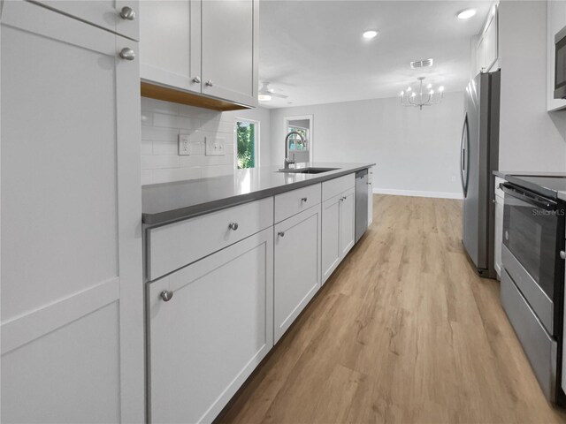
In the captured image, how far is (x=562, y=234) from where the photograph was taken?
1.29 metres

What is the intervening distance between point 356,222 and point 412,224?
1.80 m

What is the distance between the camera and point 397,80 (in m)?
6.21

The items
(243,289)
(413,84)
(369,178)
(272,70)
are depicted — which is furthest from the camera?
(413,84)

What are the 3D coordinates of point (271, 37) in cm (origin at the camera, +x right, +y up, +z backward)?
(-14, 214, -404)

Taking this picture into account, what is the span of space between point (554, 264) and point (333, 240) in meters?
1.38

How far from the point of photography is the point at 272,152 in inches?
390

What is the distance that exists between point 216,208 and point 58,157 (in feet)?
1.56

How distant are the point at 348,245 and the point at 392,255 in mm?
594

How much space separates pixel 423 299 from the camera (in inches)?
91.4

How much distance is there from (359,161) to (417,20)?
5.21 meters

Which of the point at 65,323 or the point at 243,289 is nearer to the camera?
the point at 65,323

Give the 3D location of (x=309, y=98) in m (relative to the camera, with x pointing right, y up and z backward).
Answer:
(0.64, 2.78, -8.05)

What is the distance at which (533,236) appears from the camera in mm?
1560

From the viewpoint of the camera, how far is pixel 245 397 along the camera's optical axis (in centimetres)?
137

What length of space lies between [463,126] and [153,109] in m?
2.88

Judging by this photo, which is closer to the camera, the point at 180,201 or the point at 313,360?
the point at 180,201

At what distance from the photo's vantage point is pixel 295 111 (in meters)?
9.31

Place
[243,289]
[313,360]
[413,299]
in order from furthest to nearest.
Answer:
[413,299], [313,360], [243,289]

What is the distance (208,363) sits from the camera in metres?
1.07

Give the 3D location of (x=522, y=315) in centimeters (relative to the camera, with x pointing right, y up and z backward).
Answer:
(122, -53, -168)

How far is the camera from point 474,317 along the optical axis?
205cm

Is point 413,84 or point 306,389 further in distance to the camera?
point 413,84
